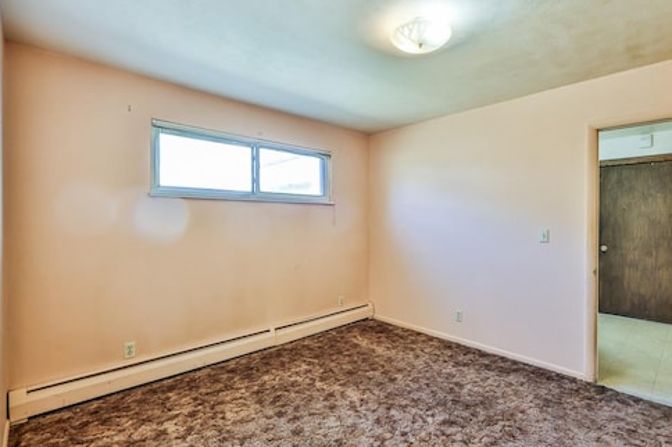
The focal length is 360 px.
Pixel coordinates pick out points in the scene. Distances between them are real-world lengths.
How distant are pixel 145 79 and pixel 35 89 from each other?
699 millimetres

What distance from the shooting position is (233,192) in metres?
3.49

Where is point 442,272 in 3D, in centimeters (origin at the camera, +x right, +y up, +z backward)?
(118, -54, -381)

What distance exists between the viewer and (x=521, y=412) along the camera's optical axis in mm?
2296

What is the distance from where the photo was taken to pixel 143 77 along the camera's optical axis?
296cm

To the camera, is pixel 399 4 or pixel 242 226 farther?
pixel 242 226

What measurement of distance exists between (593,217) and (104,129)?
386 centimetres

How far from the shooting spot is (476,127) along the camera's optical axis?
137 inches

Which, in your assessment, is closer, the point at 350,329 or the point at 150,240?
the point at 150,240

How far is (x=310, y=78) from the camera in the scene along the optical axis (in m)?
2.87

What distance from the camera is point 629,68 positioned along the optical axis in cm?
248

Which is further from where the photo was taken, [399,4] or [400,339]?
[400,339]

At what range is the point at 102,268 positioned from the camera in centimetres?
279

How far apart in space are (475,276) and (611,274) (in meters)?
2.60

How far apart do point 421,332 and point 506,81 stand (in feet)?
8.91

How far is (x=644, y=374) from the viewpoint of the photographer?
2.81 m

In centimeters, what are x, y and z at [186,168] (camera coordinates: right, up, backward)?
(-129, 48, -323)

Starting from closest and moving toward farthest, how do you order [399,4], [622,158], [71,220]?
[399,4]
[71,220]
[622,158]

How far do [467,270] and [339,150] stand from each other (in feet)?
6.67

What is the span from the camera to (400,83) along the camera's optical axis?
292cm

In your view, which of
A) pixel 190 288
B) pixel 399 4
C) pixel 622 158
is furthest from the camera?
pixel 622 158

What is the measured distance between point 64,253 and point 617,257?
6.02 metres

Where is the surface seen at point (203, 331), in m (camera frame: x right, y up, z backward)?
(-1.17, -0.96, -3.28)
